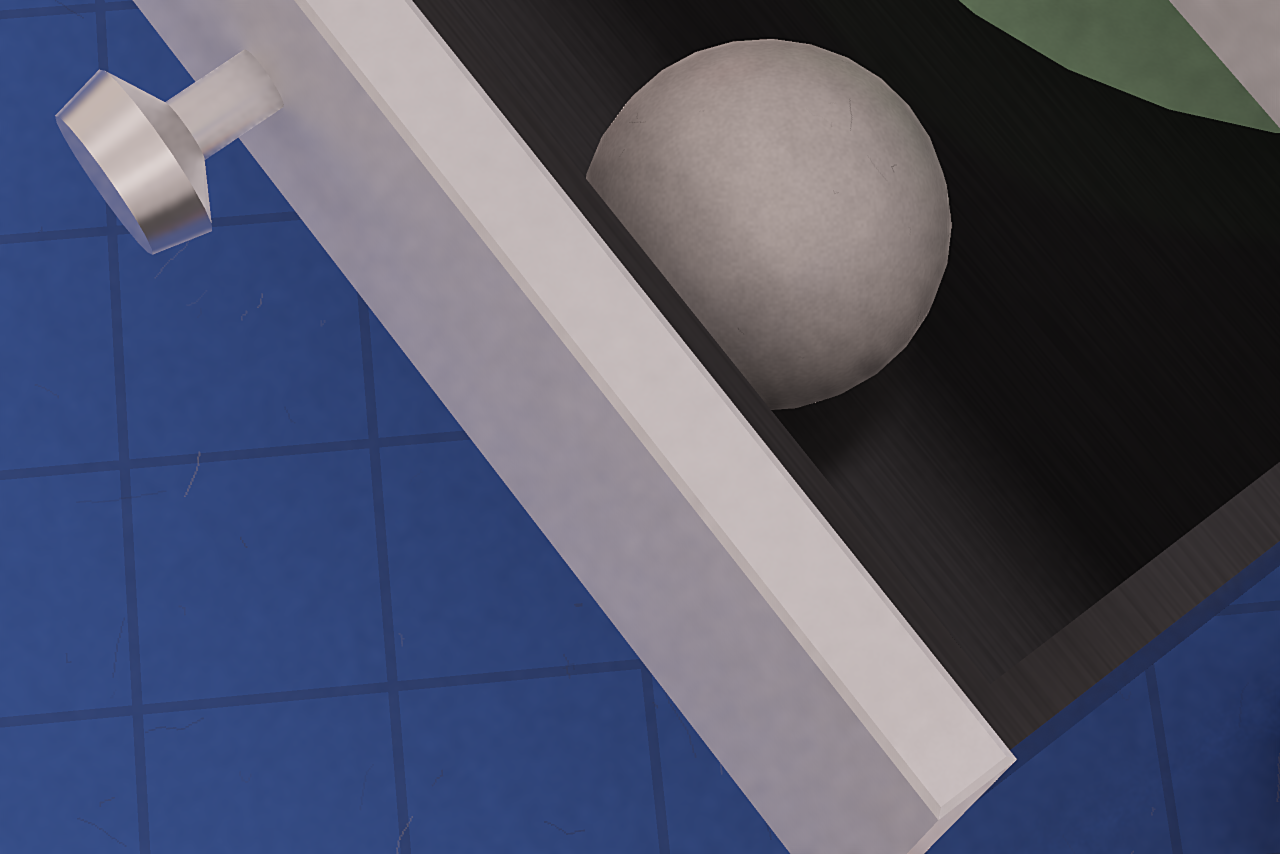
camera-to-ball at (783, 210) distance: 16.2 inches
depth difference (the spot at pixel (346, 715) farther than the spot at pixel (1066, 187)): 4.1 inches
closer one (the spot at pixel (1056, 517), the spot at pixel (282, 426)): the spot at pixel (1056, 517)
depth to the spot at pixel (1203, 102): 17.9 inches
